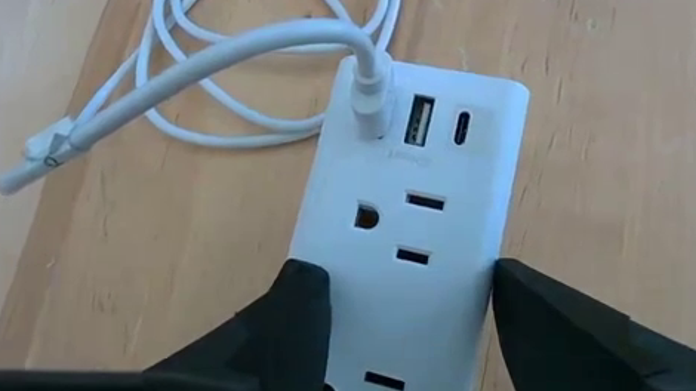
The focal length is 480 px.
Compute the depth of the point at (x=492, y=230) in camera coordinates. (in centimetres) 9.7 centimetres
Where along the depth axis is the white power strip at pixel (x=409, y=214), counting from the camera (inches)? 3.9 inches
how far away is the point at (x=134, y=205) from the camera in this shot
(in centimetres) 16.2 centimetres
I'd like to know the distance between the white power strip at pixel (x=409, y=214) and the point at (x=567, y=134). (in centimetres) 7.7 centimetres
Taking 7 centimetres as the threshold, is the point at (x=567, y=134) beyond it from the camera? yep
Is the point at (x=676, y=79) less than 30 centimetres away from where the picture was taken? yep
